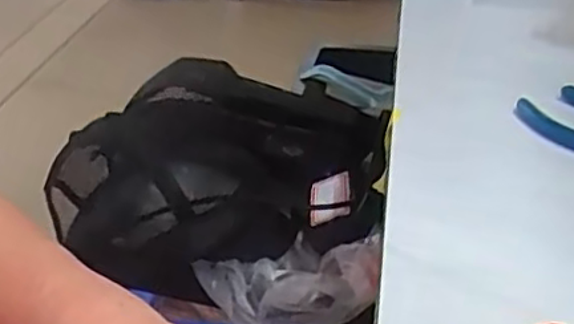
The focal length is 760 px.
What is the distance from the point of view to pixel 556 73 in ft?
1.892

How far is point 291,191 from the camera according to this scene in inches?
25.87

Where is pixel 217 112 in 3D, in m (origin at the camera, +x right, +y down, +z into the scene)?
(-0.062, -0.044, 0.682)

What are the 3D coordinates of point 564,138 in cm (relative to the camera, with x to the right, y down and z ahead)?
(16.1, -1.3, 43.9)

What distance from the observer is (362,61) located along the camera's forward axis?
1.282 meters

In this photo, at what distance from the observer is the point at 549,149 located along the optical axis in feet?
1.467

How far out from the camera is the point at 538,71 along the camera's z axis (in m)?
0.596

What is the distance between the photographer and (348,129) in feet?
2.318

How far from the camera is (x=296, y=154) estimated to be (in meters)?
0.707

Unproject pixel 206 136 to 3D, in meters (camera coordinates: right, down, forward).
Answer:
(-0.070, -0.022, 0.669)

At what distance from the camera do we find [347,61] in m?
1.285

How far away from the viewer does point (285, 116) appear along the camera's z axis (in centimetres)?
71.8
